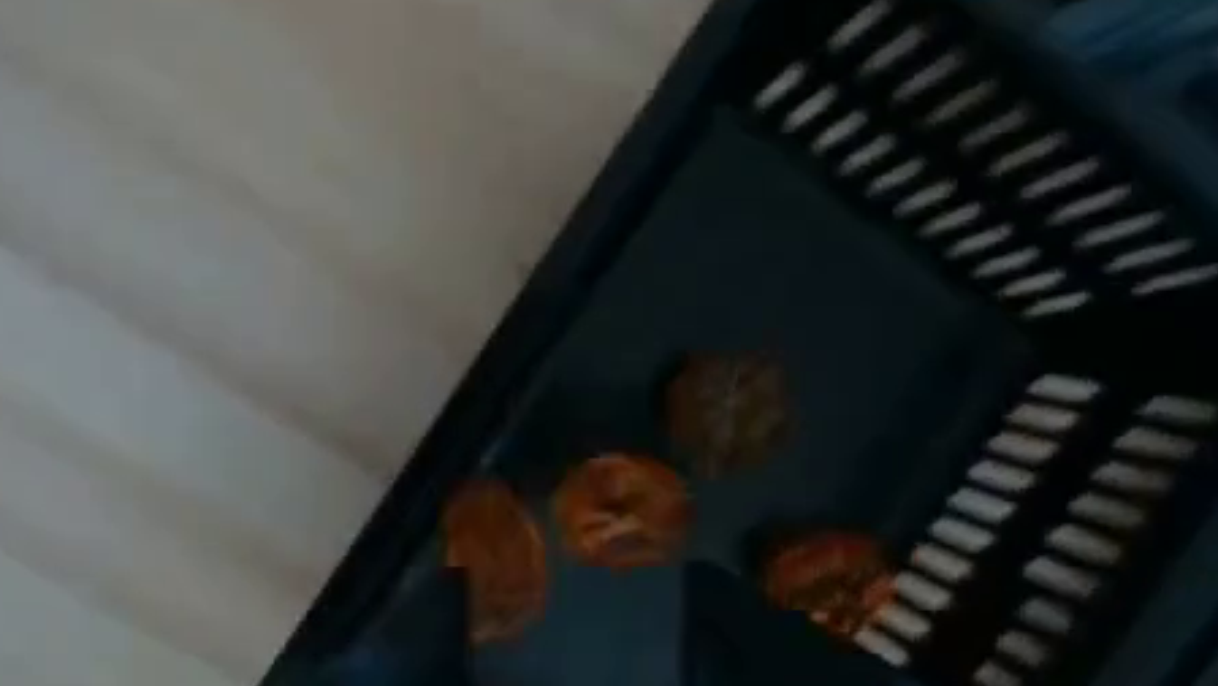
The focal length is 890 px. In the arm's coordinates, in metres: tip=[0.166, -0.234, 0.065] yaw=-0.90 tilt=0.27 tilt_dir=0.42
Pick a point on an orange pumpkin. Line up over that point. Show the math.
Orange pumpkin: at (622, 502)
Spot straight below the gripper: (520, 520)
Error right in the image ≈ 0.020 m
Error up in the image ≈ 0.002 m
Image right, in the arm's axes = (cos(yaw), sin(yaw)) = (cos(-0.90), sin(-0.90)) = (0.622, -0.783)
Image up, in the arm's axes = (-sin(yaw), cos(yaw)) = (0.783, 0.622)
Move = error right × image right + error up × image up = 0.020 × (0.622, -0.783) + 0.002 × (0.783, 0.622) = (0.014, -0.014) m
Target = tip + move = (0.166, -0.234) + (0.014, -0.014) = (0.180, -0.248) m
Length of the move = √(0.014² + (-0.014)²) = 0.01980 m
Already lined up (within 0.02 m)? 0.01980 < 0.02, so yes
